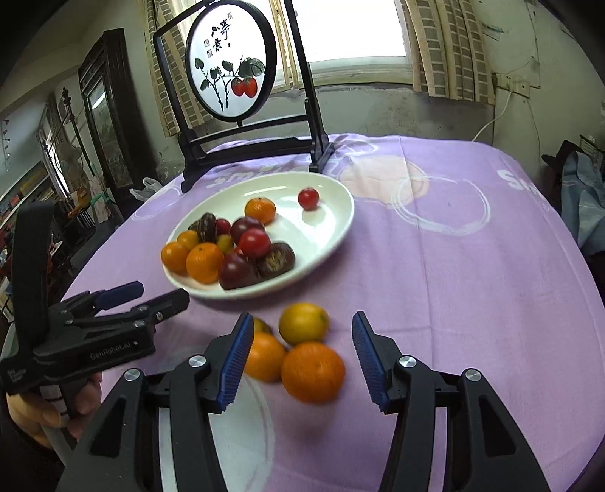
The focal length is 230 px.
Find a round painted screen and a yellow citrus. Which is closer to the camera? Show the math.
Round painted screen: at (231, 64), depth ~ 32.6 cm
Yellow citrus: at (303, 323), depth ~ 16.7 cm
Comparison: 16.7 < 32.6
Answer: yellow citrus
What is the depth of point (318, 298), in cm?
21.8
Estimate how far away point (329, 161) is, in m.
0.443
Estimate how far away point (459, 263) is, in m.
0.203
